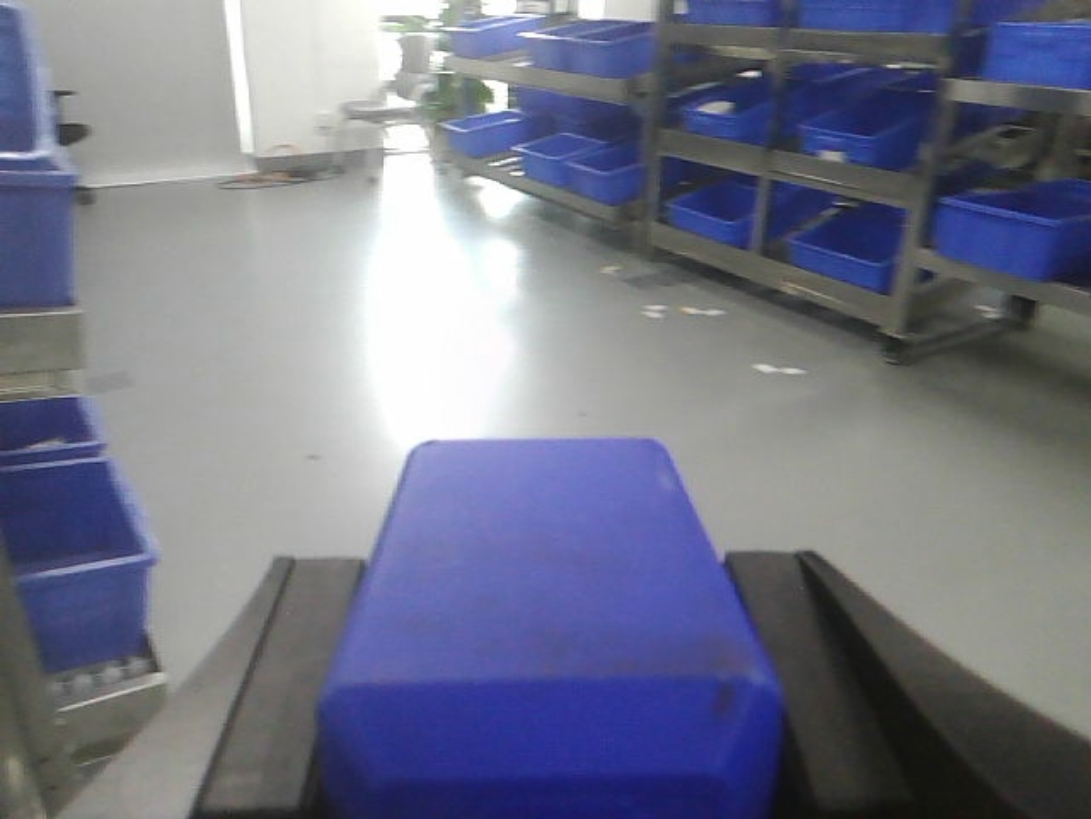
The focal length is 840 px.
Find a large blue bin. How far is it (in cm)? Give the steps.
Pixel: (551, 657)
Endpoints: (346, 628), (752, 628)
Size in the image = 752 - 346 = 406 px
Physical size ≈ 4.4 cm
Distance = focal length · physical size / size in the image = 840 · 4.4 / 406 = 9.1 cm
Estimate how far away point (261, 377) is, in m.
2.65
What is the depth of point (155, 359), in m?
2.83
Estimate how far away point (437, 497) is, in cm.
12.4
